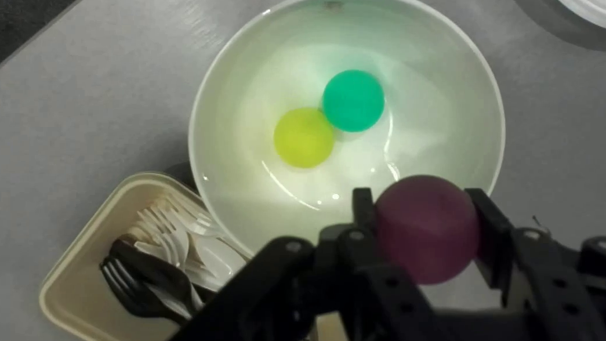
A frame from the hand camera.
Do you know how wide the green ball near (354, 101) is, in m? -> 0.04 m
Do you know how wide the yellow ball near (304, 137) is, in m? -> 0.04 m
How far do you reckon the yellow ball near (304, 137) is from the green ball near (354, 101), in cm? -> 4 cm
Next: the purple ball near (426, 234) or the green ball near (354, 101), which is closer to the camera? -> the purple ball
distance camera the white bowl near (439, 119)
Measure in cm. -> 28 cm
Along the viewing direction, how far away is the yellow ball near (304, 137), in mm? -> 271 mm
